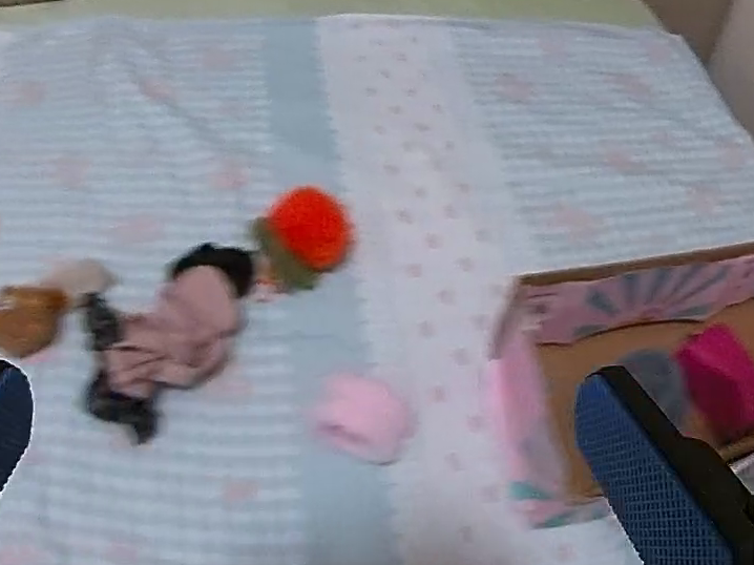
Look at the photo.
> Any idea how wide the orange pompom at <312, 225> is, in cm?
8.0 cm
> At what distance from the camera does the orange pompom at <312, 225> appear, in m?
0.524 m
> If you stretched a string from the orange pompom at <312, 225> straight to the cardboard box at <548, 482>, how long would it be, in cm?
27.3 cm
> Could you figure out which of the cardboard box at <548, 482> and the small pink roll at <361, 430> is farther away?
The small pink roll
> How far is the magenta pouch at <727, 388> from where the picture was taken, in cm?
40.8 cm
